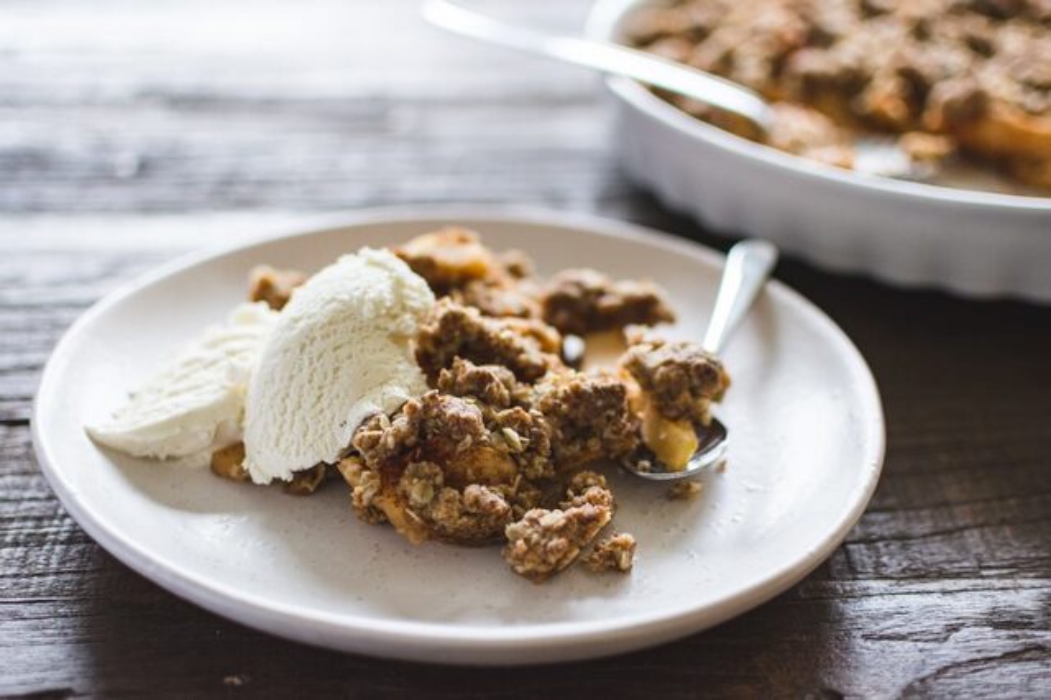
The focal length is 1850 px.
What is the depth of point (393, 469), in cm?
43.9
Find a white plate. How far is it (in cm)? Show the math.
Location: (447, 585)
Endpoints: (46, 474), (874, 474)
Span in pixels = 874 - 46 = 828 px
Physical span: about 20.1 cm
Depth = focal length * physical span / span in pixels = 1850 * 20.1 / 828 = 44.9 cm
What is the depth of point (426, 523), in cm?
43.5
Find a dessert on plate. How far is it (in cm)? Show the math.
Location: (437, 396)
Endpoints: (92, 426), (708, 411)
Span in pixels = sqrt((708 - 92)^2 + (426 - 411)^2) = 616 px
Physical span: about 15.4 cm
Depth = focal length * physical span / span in pixels = 1850 * 15.4 / 616 = 46.2 cm
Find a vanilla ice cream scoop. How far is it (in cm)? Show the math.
Location: (334, 363)
Endpoints: (253, 480), (403, 263)
Span in pixels = sqrt((403 - 253)^2 + (480 - 263)^2) = 264 px
Physical span: about 6.6 cm
Depth = focal length * physical span / span in pixels = 1850 * 6.6 / 264 = 46.2 cm
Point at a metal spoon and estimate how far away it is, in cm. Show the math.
Location: (720, 331)
Endpoints: (677, 480), (756, 240)
Span in pixels = sqrt((756 - 677)^2 + (480 - 240)^2) = 253 px
Physical span: about 7.2 cm
Depth = focal length * physical span / span in pixels = 1850 * 7.2 / 253 = 52.6 cm
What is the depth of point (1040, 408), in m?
0.531
